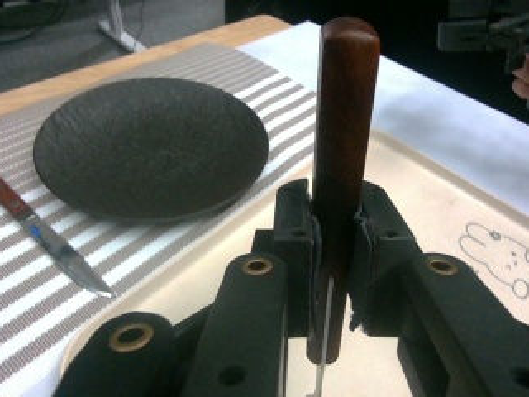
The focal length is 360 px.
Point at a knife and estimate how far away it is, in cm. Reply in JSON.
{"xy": [68, 260], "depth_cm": 26.5}
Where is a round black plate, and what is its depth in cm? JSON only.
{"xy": [151, 148], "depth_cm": 35.1}
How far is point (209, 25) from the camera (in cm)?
195.2
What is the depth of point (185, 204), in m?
0.302
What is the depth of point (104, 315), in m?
0.235
